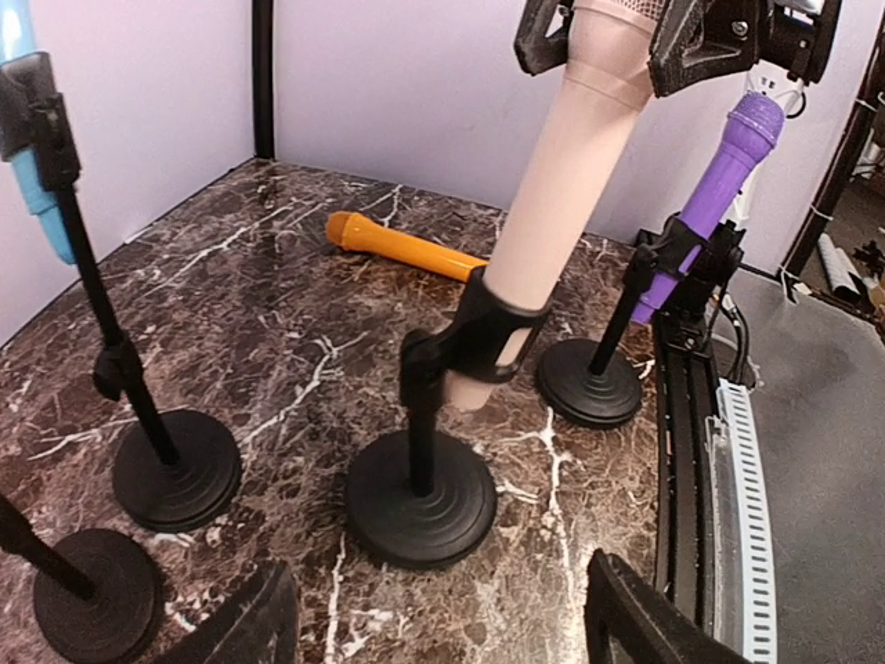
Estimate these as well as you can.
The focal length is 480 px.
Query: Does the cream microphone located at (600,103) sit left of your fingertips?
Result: No.
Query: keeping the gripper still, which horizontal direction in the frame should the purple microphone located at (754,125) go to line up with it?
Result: Left.
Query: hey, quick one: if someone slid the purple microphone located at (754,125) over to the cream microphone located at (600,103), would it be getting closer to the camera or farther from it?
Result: Closer.
